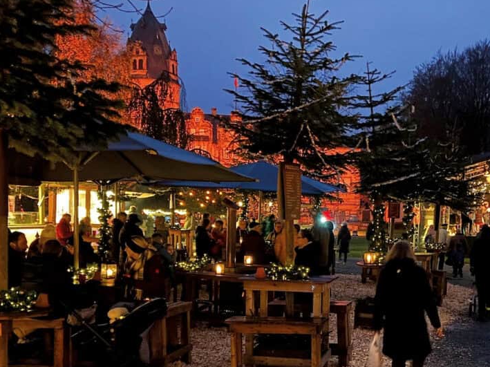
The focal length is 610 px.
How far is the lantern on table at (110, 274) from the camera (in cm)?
854.7
